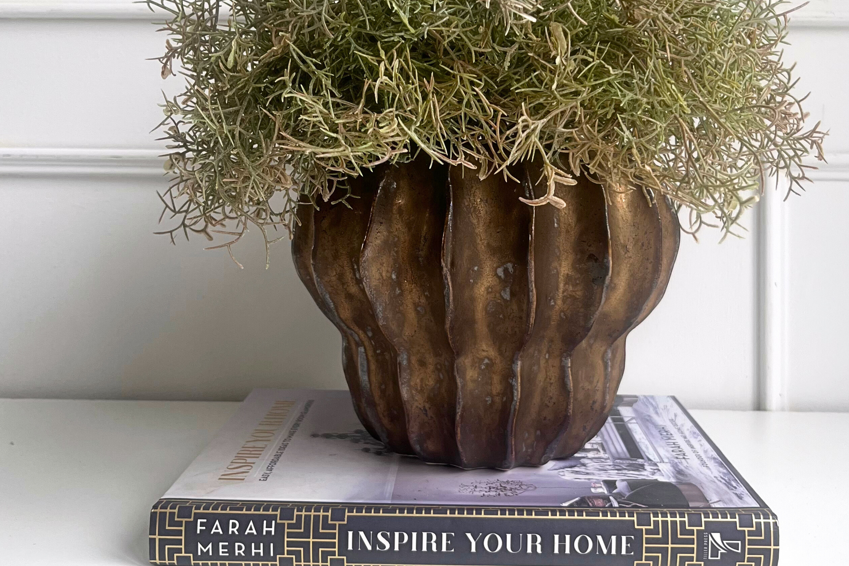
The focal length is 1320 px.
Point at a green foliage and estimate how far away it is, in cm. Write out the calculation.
Position in the image: (468, 42)
Edge pixels: (168, 32), (782, 57)
Apparent size = sqrt((782 - 168)**2 + (57 - 32)**2) = 615 px
Physical size ~ 25.7 cm
Distance from the camera = focal length * physical size / apparent size = 1320 * 25.7 / 615 = 55.2 cm
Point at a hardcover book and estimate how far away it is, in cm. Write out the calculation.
Position in the image: (459, 513)
Edge pixels: (160, 498), (773, 513)
Apparent size = sqrt((773 - 160)**2 + (513 - 498)**2) = 613 px
Physical size ~ 26.1 cm
Distance from the camera = focal length * physical size / apparent size = 1320 * 26.1 / 613 = 56.2 cm
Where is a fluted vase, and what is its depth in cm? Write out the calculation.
Position in the image: (483, 307)
Edge pixels: (311, 291), (647, 314)
Apparent size = sqrt((647 - 311)**2 + (314 - 291)**2) = 337 px
Physical size ~ 14.8 cm
Distance from the camera = focal length * physical size / apparent size = 1320 * 14.8 / 337 = 58.0 cm
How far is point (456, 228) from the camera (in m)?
0.558
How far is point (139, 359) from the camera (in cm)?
84.0
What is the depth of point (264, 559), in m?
0.552
